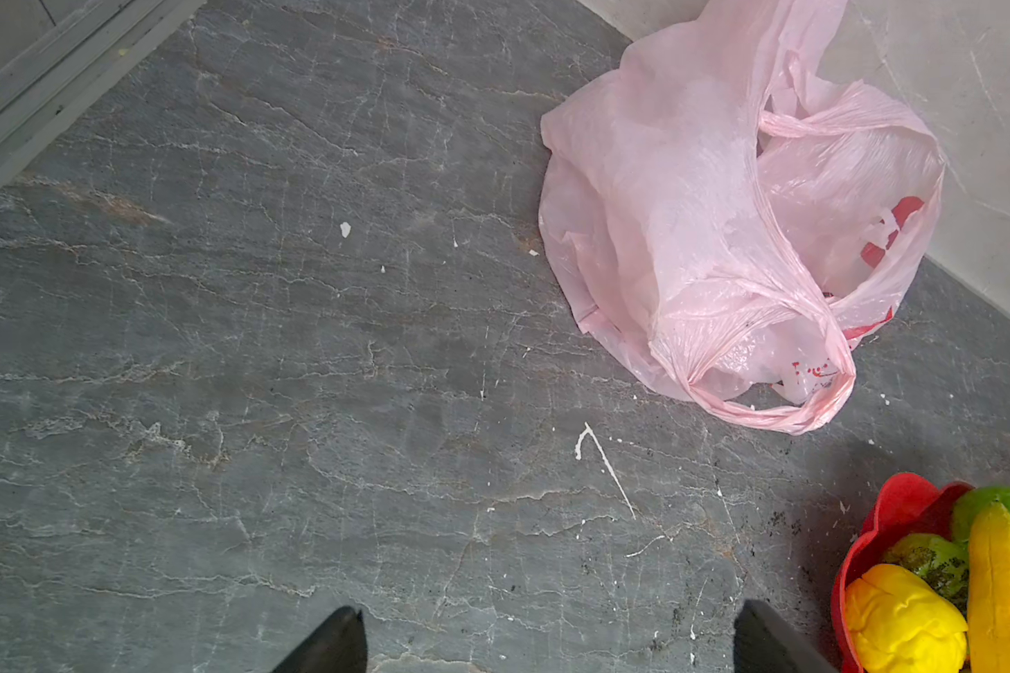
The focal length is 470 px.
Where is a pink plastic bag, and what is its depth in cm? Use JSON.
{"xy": [717, 212], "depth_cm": 25.3}
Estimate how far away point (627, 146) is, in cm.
26.2
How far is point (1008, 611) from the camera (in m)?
0.29
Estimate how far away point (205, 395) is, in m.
0.25
